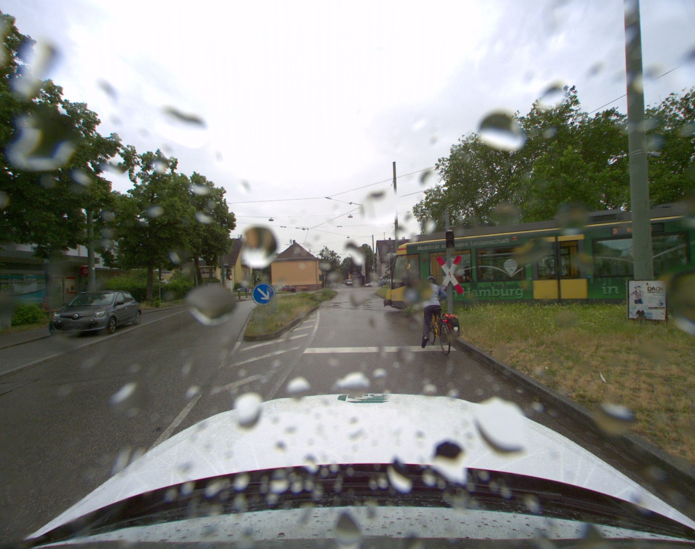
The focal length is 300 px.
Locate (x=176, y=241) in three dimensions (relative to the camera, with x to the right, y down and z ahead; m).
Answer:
(-13.14, -2.47, 24.05)

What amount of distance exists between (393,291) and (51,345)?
11.6 meters

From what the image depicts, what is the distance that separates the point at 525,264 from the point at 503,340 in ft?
18.0

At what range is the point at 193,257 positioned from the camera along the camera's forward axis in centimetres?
3027

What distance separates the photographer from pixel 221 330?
8393 mm

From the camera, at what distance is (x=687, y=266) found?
8533 millimetres

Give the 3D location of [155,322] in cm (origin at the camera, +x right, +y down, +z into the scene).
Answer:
(-879, 219, 1429)

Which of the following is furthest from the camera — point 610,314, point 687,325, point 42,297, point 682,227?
point 42,297

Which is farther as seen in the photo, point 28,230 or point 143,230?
point 143,230

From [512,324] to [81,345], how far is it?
1329 centimetres

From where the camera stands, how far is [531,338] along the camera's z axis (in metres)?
6.08

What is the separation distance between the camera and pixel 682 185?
2576cm

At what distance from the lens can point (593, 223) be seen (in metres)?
9.87

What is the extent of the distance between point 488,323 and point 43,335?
14.6 m

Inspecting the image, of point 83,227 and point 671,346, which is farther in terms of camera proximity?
point 83,227

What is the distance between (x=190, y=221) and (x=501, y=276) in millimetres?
21145

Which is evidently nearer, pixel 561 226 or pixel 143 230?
pixel 561 226

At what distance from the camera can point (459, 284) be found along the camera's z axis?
11.6 meters

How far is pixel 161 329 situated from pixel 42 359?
416 cm

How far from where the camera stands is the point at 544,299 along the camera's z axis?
33.7 ft

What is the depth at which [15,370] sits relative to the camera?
6684 millimetres

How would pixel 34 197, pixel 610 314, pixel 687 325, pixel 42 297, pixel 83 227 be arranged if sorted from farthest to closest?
1. pixel 42 297
2. pixel 83 227
3. pixel 34 197
4. pixel 610 314
5. pixel 687 325

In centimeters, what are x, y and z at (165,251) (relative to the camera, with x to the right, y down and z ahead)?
(-1293, -162, 2224)
